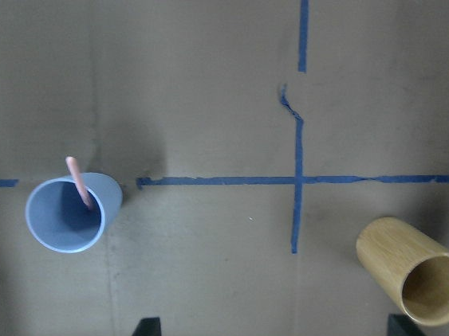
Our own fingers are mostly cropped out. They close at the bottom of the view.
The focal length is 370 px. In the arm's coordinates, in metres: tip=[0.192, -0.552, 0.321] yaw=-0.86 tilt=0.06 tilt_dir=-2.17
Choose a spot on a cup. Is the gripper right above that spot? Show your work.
Cup: pixel (60, 219)
Spot straight below the gripper: (251, 198)
Gap right in the picture: about -0.218 m
Gap up in the picture: about -0.009 m
Picture right, in the arm's axes = (cos(yaw), sin(yaw)) = (cos(-0.86), sin(-0.86)) = (0.652, -0.758)
Picture up, in the arm's axes = (-sin(yaw), cos(yaw)) = (0.758, 0.652)
Move = gap right * picture right + gap up * picture up = -0.218 * (0.652, -0.758) + (-0.009) * (0.758, 0.652) = (-0.149, 0.159) m
Goal = tip + move = (0.192, -0.552) + (-0.149, 0.159) = (0.043, -0.393) m
Length of the move = sqrt((-0.149)^2 + 0.159^2) = 0.218 m
Lined up (within 0.02 m)? 0.218 >= 0.02, so no
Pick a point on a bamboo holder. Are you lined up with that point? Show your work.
Bamboo holder: pixel (428, 280)
Spot straight below the gripper: (251, 198)
Gap right in the picture: about 0.212 m
Gap up in the picture: about -0.095 m
Picture right, in the arm's axes = (cos(yaw), sin(yaw)) = (cos(-0.86), sin(-0.86)) = (0.652, -0.758)
Picture up, in the arm's axes = (-sin(yaw), cos(yaw)) = (0.758, 0.652)
Move = gap right * picture right + gap up * picture up = 0.212 * (0.652, -0.758) + (-0.095) * (0.758, 0.652) = (0.066, -0.223) m
Goal = tip + move = (0.192, -0.552) + (0.066, -0.223) = (0.258, -0.775) m
Length of the move = sqrt(0.066^2 + (-0.223)^2) = 0.233 m
Lined up (within 0.02 m)? 0.233 >= 0.02, so no
